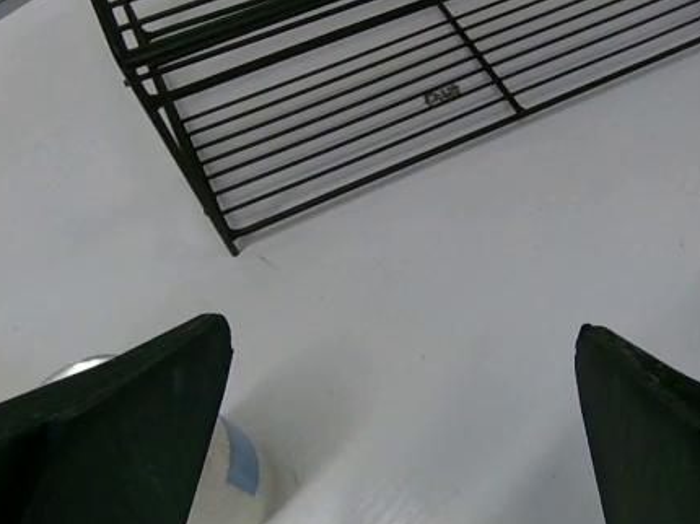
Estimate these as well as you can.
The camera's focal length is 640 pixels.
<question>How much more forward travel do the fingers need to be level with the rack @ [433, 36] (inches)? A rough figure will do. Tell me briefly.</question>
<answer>Roughly 14 inches.</answer>
